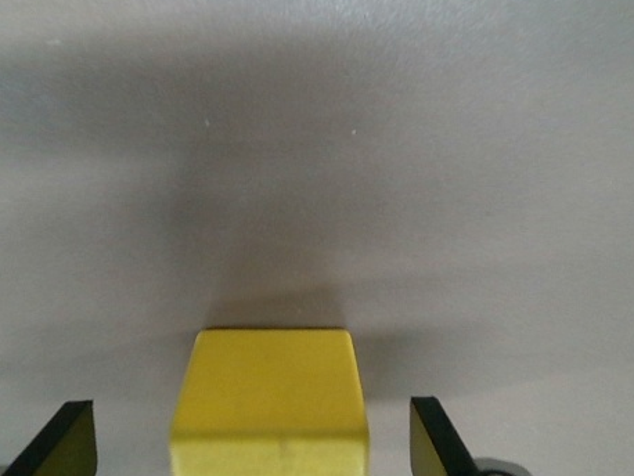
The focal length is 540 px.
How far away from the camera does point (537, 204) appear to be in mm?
163

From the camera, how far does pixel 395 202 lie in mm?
162

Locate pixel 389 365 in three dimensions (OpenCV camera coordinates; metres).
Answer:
(0.024, 0.042, 0.182)

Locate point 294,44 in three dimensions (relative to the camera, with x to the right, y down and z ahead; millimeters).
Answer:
(-6, -53, 144)

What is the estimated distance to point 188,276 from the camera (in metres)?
0.168

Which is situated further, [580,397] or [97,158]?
[580,397]

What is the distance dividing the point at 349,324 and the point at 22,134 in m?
0.115

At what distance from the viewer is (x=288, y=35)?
0.143m

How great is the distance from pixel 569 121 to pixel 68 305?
163mm

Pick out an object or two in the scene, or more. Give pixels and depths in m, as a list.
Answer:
- yellow block [270,433]: 0.129 m

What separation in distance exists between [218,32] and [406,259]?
0.285 feet

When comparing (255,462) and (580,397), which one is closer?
(255,462)

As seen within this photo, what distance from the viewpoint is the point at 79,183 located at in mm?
156

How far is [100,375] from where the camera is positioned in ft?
0.589

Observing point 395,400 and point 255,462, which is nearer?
point 255,462

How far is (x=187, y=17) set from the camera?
0.461 feet

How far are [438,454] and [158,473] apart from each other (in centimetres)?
11.7

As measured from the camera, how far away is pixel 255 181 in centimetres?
15.8
